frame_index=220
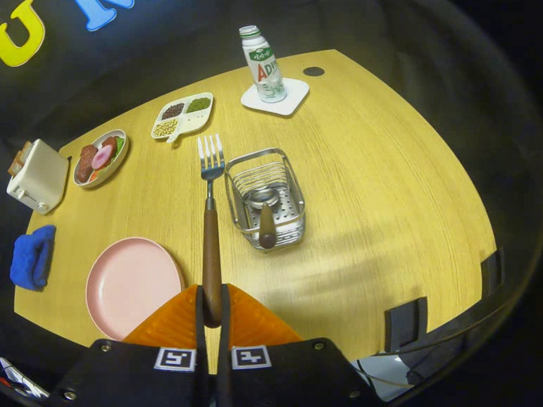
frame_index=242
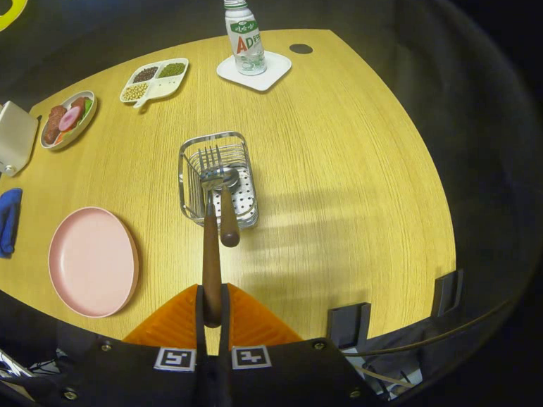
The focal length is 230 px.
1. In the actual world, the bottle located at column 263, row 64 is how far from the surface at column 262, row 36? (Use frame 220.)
approximately 6.7 centimeters
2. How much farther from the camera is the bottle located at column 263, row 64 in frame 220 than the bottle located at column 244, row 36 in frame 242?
6.8 centimeters
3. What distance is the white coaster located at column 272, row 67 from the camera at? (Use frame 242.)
approximately 40.3 centimeters
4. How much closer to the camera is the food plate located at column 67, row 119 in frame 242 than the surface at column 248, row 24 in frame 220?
9.4 centimeters
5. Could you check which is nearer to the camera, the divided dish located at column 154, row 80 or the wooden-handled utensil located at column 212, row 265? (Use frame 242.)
the wooden-handled utensil
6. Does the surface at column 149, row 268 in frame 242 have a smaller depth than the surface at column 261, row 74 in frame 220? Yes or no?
yes
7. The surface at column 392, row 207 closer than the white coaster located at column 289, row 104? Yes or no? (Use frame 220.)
yes
